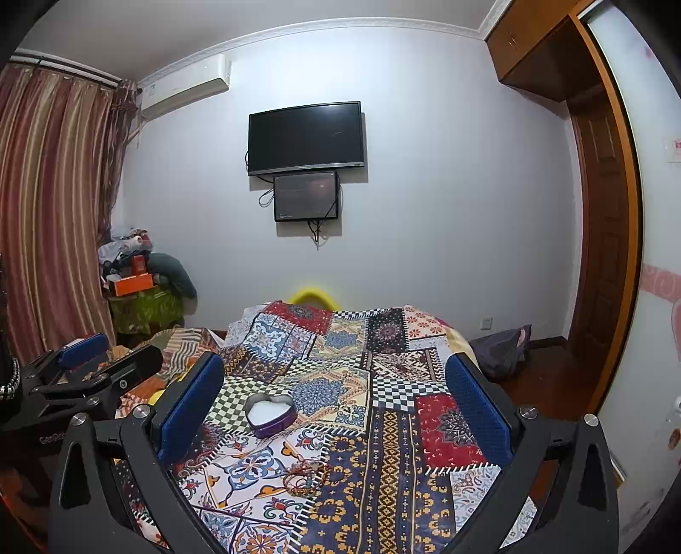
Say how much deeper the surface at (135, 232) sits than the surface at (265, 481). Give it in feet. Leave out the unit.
4.5

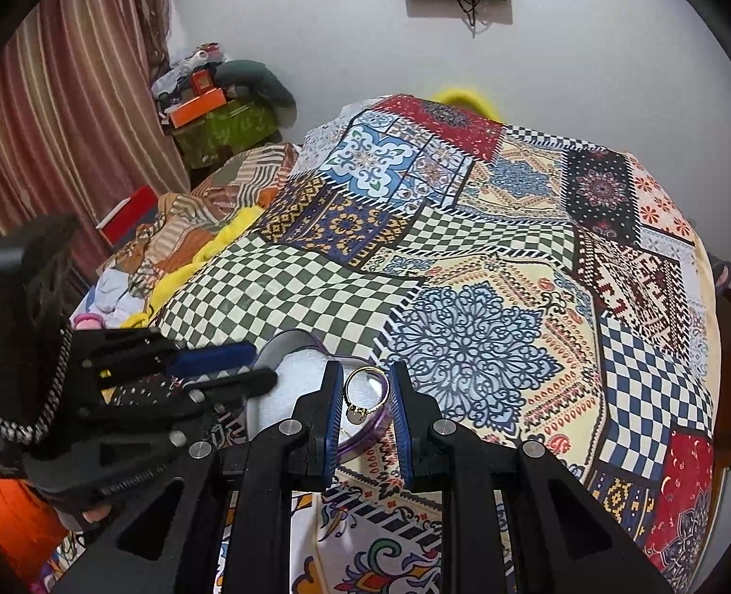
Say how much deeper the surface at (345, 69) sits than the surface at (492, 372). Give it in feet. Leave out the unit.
2.9

